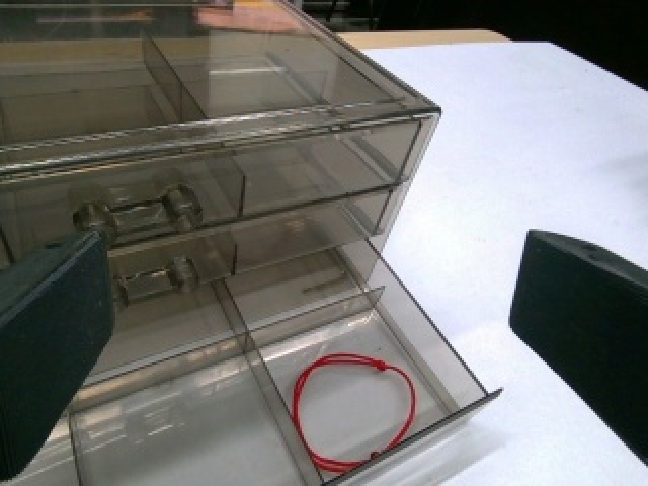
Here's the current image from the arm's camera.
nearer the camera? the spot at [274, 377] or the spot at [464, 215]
The spot at [274, 377] is nearer the lens.
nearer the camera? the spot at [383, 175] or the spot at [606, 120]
The spot at [383, 175] is nearer the lens.
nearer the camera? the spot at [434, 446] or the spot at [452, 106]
The spot at [434, 446] is nearer the lens.
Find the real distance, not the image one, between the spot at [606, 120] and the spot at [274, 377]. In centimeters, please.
Looks like 46.8 centimetres.
